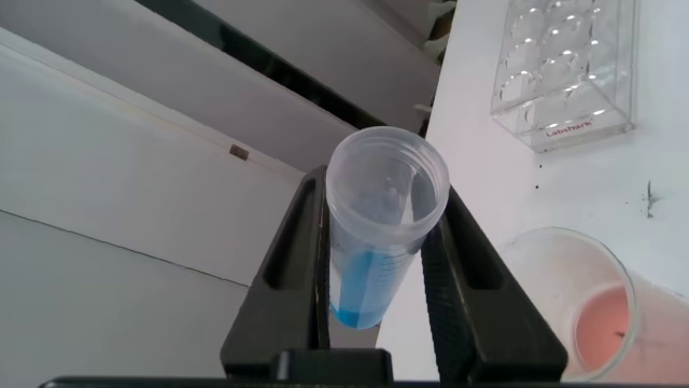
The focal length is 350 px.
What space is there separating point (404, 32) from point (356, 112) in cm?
48.1

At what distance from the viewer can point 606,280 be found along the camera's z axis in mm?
245

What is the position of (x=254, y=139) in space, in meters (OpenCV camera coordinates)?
(-0.248, -0.158, 1.036)

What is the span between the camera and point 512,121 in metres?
0.305

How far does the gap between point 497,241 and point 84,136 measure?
80.9cm

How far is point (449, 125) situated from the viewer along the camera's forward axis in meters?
0.466

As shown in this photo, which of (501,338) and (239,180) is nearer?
(501,338)

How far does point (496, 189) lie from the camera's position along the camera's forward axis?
1.176 feet

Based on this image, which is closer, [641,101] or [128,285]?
[641,101]

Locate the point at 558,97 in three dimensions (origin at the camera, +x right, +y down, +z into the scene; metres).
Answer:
(0.170, -0.073, 0.267)

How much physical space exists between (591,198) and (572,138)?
5.5 cm

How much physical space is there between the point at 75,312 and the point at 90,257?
5.26 inches

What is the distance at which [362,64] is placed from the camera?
5.047 ft

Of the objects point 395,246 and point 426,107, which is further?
point 426,107

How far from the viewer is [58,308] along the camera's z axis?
830mm

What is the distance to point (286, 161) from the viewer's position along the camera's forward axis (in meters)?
1.089

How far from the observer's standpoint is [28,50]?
0.625 m

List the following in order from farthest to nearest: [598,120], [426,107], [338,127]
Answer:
[426,107] → [338,127] → [598,120]

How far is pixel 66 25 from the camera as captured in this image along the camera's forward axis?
2.636 ft

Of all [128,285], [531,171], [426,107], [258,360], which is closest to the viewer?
[258,360]

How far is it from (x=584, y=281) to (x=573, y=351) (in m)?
0.051

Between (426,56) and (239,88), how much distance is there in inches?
42.52

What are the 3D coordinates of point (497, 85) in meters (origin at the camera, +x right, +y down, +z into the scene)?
(0.148, -0.099, 0.320)
